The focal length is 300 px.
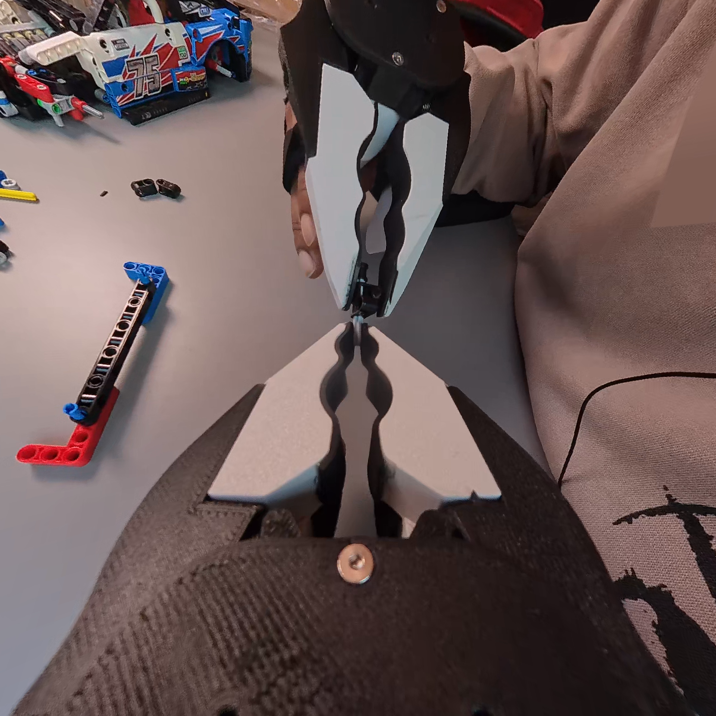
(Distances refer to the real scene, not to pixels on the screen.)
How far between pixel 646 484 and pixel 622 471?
0.037 ft

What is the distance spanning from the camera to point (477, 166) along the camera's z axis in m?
0.283

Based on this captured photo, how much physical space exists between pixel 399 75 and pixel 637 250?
169 mm

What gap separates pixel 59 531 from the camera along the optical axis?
0.124 metres

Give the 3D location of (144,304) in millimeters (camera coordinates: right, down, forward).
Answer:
(-119, -30, 168)

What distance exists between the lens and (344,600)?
46mm

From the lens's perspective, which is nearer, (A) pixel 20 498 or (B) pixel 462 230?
(A) pixel 20 498

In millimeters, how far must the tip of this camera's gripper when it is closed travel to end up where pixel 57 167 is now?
258

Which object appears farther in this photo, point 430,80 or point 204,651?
point 430,80

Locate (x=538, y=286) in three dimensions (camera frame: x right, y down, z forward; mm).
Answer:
(152, -60, 252)

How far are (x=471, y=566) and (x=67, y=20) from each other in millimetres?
407

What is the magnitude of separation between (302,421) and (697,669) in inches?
7.67

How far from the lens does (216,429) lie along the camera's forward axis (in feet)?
0.261

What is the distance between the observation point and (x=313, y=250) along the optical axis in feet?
0.485

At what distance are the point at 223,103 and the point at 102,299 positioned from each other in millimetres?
269

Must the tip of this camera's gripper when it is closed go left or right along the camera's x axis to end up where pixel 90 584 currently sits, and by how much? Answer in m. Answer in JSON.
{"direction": "left", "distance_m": 0.106}

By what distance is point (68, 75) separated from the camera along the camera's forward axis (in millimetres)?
242

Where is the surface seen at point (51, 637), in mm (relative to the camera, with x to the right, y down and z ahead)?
(-112, 102, 110)

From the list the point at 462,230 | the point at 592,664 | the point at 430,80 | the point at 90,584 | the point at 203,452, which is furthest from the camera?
the point at 462,230

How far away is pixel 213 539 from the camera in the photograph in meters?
0.057

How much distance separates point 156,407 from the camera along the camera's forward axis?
0.157 meters

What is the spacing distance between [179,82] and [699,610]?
50.8 centimetres

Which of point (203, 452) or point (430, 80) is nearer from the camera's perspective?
point (203, 452)

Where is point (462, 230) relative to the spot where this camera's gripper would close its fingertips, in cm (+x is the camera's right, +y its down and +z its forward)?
(10.8, -11.8, 15.9)

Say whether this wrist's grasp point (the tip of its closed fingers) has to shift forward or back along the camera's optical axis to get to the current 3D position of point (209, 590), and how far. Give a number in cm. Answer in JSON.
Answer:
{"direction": "back", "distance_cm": 10.6}

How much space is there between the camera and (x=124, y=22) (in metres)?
0.242

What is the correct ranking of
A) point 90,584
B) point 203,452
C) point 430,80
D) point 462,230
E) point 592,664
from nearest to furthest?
point 592,664, point 203,452, point 90,584, point 430,80, point 462,230
